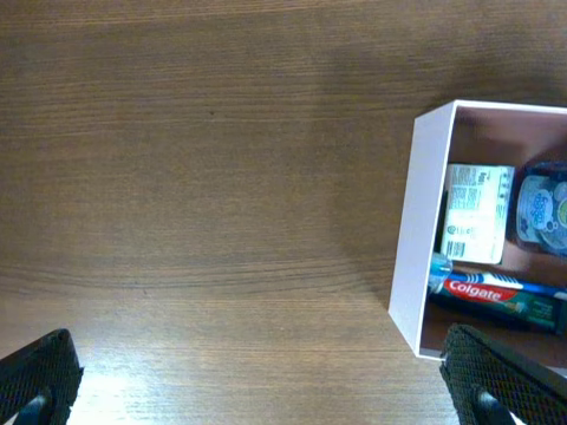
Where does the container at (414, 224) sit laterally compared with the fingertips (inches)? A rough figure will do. 5 in to the right.
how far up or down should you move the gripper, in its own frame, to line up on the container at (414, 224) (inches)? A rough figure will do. 3 in down.
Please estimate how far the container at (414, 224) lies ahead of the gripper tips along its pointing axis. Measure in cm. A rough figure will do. 22 cm.
